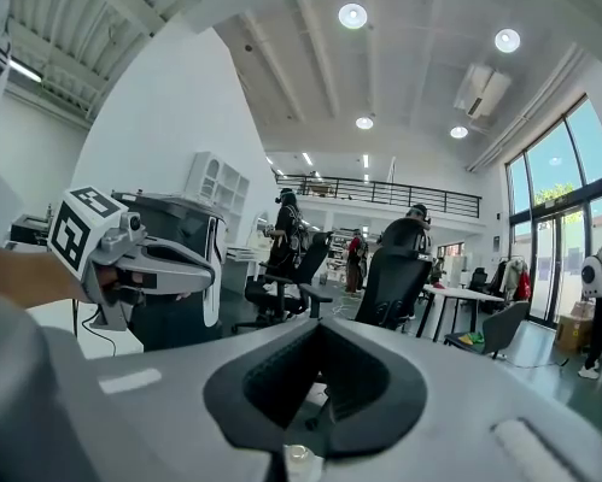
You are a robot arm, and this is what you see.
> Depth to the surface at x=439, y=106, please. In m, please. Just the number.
3.408
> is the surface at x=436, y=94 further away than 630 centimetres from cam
nope
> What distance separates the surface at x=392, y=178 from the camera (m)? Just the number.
5.031
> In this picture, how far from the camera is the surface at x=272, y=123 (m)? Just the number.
6.025
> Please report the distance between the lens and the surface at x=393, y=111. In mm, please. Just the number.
4297
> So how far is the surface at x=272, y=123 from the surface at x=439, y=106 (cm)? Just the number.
567.2
